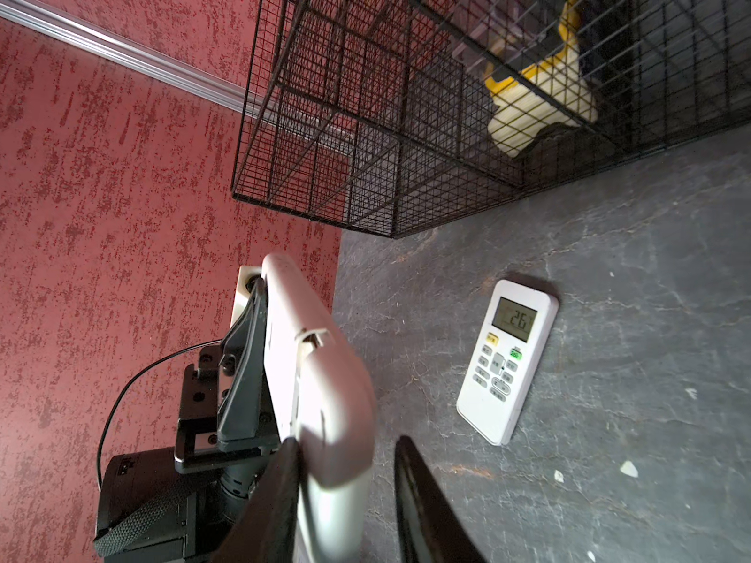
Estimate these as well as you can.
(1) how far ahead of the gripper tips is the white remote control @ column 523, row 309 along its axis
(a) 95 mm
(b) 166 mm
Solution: b
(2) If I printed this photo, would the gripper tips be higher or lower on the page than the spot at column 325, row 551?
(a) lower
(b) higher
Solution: b
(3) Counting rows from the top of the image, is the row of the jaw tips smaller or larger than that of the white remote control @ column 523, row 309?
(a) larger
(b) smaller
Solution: a
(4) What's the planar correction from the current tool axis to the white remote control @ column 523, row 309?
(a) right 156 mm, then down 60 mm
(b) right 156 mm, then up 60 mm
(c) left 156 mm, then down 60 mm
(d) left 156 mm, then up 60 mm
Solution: a
